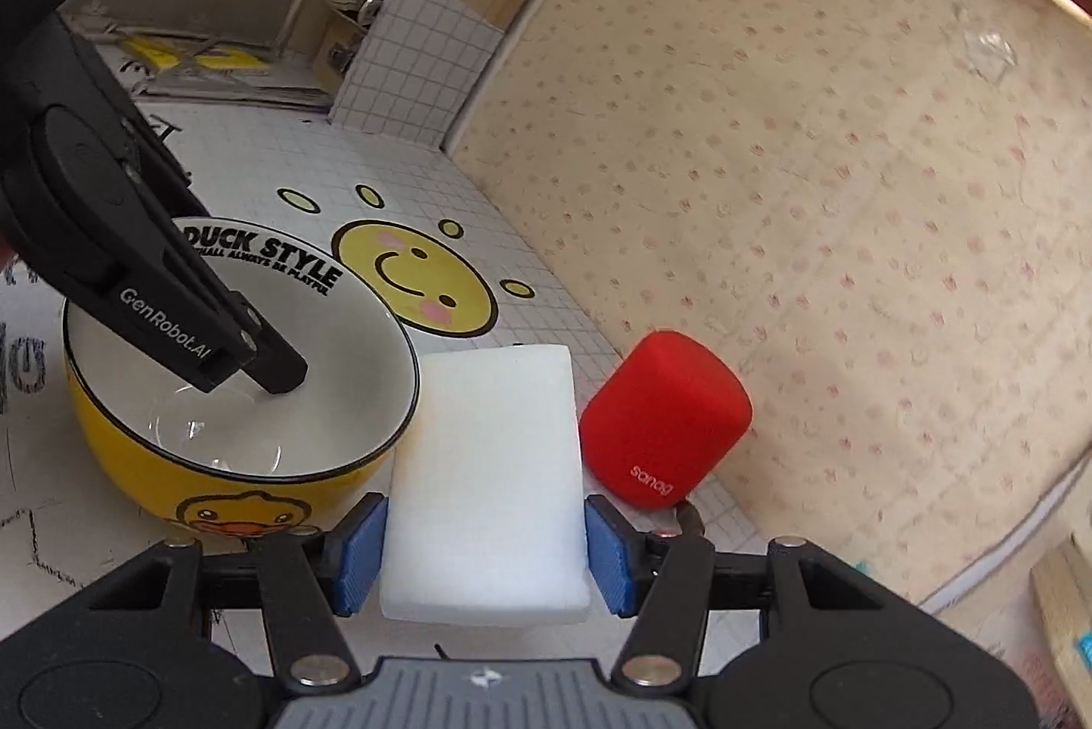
Suppose a sound pulse were emitted from the camera. Which would it hit sooner, the red cylindrical speaker or the white sponge block at column 485, row 518?
the white sponge block
From the camera's view, can you rule out the red cylindrical speaker being to the left of the white sponge block at column 485, row 518?
yes
After a horizontal flip of the image, would the white sponge block at column 485, row 518 sit on the right side of the red cylindrical speaker?
yes
In a list sorted by decreasing x-coordinate, would an object exactly at the image centre come before or after the bowl at column 296, row 439?
before
